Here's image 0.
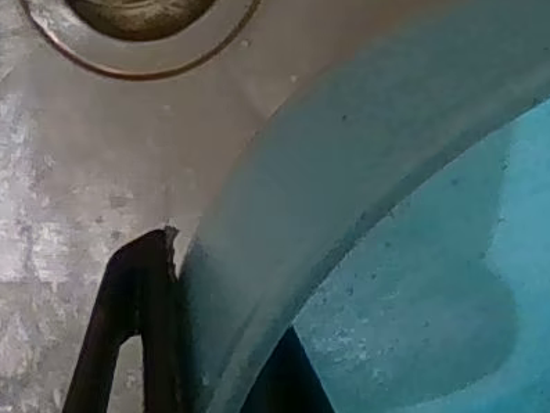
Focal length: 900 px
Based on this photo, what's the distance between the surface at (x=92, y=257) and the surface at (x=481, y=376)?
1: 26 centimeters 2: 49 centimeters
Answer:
1
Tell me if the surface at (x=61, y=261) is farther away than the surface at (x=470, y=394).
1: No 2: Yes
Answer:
2
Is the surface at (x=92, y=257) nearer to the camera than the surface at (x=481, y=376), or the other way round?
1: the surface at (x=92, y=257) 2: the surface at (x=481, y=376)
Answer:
2
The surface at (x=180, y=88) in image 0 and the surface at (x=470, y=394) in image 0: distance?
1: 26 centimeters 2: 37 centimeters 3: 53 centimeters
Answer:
1
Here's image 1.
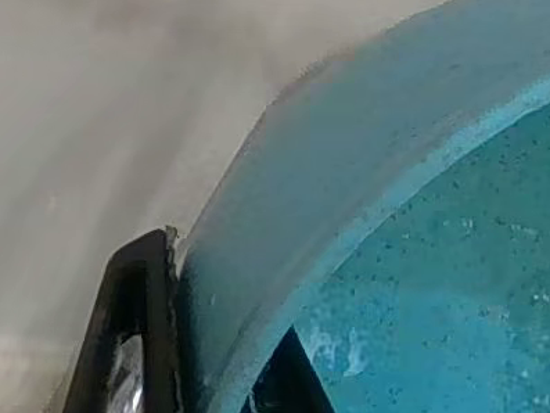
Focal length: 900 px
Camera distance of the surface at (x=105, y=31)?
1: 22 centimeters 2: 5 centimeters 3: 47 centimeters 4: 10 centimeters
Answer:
3
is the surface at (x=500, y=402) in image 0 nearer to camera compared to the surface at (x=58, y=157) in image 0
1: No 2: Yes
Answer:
2
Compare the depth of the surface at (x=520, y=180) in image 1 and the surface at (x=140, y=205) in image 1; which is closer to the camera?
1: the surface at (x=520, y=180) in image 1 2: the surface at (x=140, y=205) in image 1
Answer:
1
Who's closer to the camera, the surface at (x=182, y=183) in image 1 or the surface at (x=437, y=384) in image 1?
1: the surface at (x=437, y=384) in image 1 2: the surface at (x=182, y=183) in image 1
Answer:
1
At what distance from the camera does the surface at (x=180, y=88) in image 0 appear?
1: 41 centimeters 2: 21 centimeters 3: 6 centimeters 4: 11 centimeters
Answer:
1
